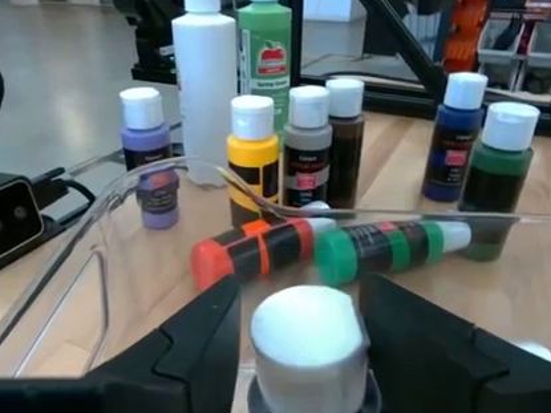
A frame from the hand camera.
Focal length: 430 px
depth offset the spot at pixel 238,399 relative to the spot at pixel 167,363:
14 cm.
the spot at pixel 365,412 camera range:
10 cm.
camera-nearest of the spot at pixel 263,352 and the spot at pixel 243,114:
The spot at pixel 263,352.
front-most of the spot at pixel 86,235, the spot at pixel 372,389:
The spot at pixel 372,389.
